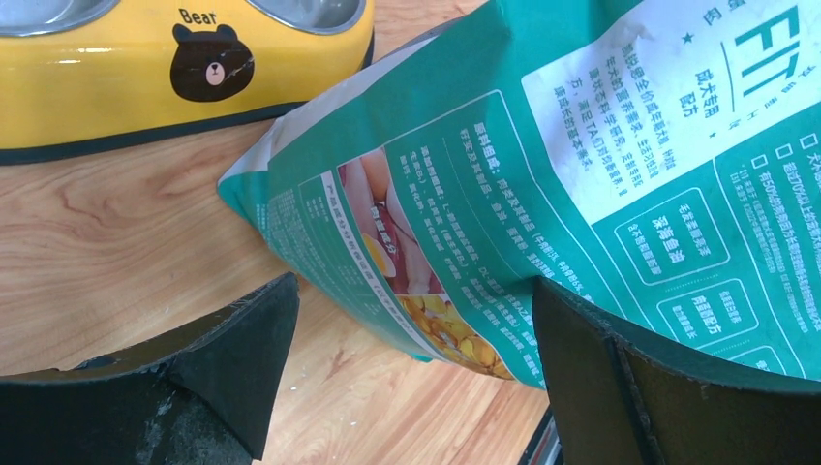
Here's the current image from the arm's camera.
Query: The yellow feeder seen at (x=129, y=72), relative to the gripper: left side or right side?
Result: Going by the photo, left.
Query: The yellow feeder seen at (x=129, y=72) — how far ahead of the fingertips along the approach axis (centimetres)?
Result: Still 11.9 cm.
